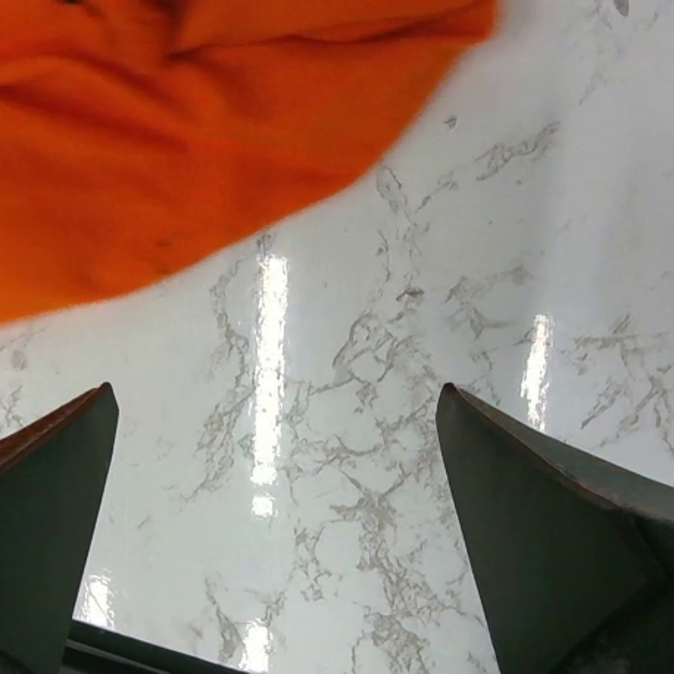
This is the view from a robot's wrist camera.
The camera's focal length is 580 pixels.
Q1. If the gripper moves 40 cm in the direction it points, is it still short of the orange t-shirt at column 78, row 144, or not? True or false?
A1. False.

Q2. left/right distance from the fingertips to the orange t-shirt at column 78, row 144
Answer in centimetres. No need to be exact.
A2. Left 10 cm.

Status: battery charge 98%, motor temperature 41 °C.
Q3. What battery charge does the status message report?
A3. The status message reports a battery charge of 98%.

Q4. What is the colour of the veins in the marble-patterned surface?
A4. The veins in the marble-patterned surface are grey.

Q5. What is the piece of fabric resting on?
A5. The fabric is resting on a glossy, marble-patterned surface.

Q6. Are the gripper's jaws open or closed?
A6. Open

